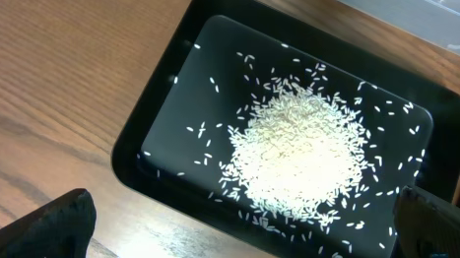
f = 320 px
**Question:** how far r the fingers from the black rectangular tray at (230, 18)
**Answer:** Measured from the fingertips, the black rectangular tray at (230, 18) is 9.7 inches away.

